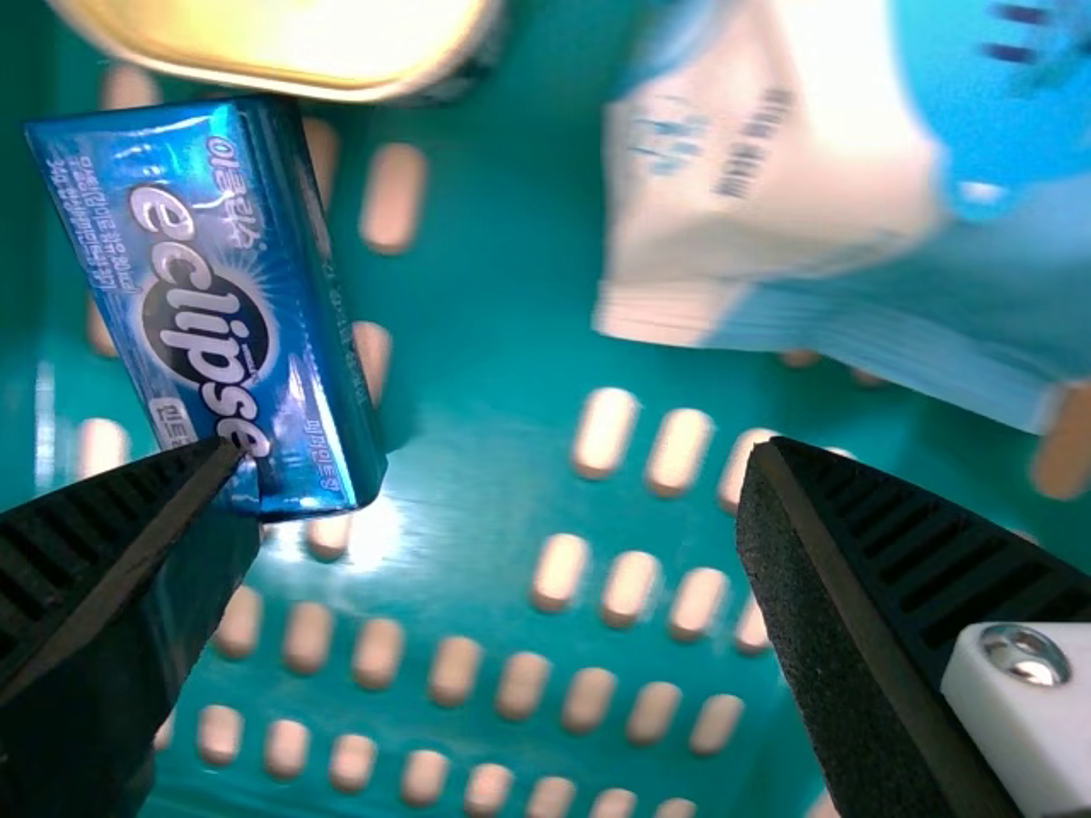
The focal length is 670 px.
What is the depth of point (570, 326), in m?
0.144
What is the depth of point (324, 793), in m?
0.183
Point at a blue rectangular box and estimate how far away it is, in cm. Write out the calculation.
Pixel: (213, 314)
Opposite edges: (157, 108), (262, 516)
Size in pixels = √((262 - 157)² + (516 - 108)²) = 421 px
Real size ≈ 7.2 cm
Distance from the camera = focal length × real size / size in pixels = 670 × 7.2 / 421 = 11.5 cm
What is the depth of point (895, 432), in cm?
15.2
